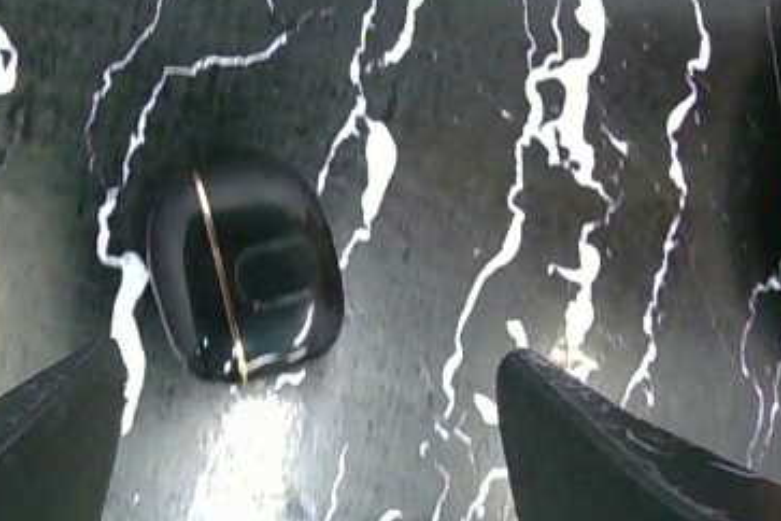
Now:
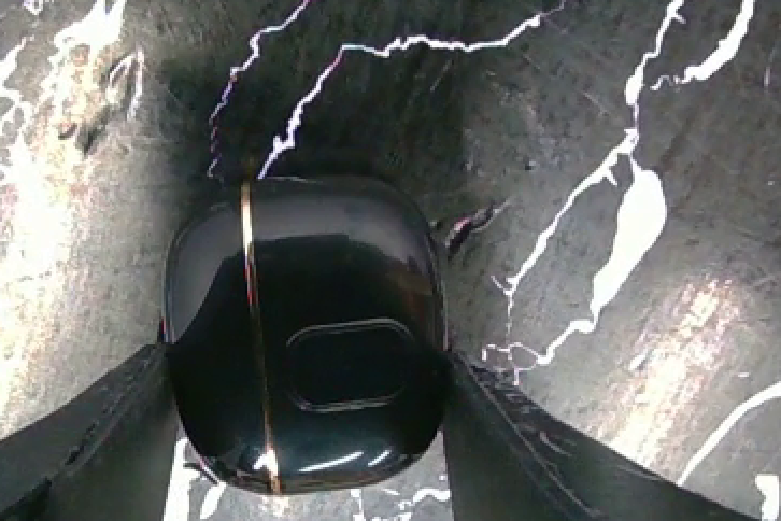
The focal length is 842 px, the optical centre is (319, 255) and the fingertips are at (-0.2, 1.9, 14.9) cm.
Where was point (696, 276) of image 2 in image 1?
[425, 188]
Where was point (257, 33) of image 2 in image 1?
[107, 69]
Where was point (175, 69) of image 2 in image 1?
[56, 100]
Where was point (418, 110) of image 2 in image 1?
[221, 105]
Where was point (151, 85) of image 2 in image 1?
[42, 113]
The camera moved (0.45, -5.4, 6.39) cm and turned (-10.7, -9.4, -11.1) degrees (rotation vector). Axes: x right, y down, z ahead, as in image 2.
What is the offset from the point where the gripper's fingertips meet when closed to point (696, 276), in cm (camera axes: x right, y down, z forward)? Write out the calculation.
Match in image 1: (425, 188)
Lens distortion: small
Corrected for the turn = (425, 188) rotated by (10.7, 9.4, 11.1) degrees = (603, 58)
Parallax in y = 58 - 276 = -218 px
Pixels from centre = 58 - 255 = -197 px
Depth = (focal length * move down - pixels from centre * move ahead) / parallax = (842 * (-5.4) - (-197) * 6.39) / (-218) = (-4546.8 - (-1258.83)) / (-218) = -3287.97 / (-218) = 15.1 cm
Right of the camera = (x - centre x) * depth / focal length = (696 - 319) * 15.1 / 842 = 6.8 cm
Down from the camera = (y - centre y) * depth / focal length = (276 - 255) * 15.1 / 842 = 0.4 cm
From the fingertips = (right, down, depth) - fingertips = (6.8, 0.4, 15.1) - (-0.2, 1.9, 14.9) = (7.0, -1.5, 0.2) cm
Would the fingertips close on that exact spot? no
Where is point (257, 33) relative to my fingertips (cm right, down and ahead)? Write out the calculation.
Match in image 1: (107, 69)
Lens distortion: small
Corrected for the turn = (107, 69) rotated by (10.7, 9.4, 11.1) degrees = (296, -124)
Parallax in y = -124 - 33 = -157 px
Pixels from centre = -124 - 255 = -379 px
Depth = (focal length * move down - pixels from centre * move ahead) / parallax = (842 * (-5.4) - (-379) * 6.39) / (-157) = (-4546.8 - (-2421.81)) / (-157) = -2124.99 / (-157) = 13.5 cm
Right of the camera = (x - centre x) * depth / focal length = (257 - 319) * 13.5 / 842 = -1.0 cm
Down from the camera = (y - centre y) * depth / focal length = (33 - 255) * 13.5 / 842 = -3.6 cm
From the fingertips = (right, down, depth) - fingertips = (-1.0, -3.6, 13.5) - (-0.2, 1.9, 14.9) = (-0.8, -5.5, -1.4) cm
Would the fingertips close on that exact spot? no
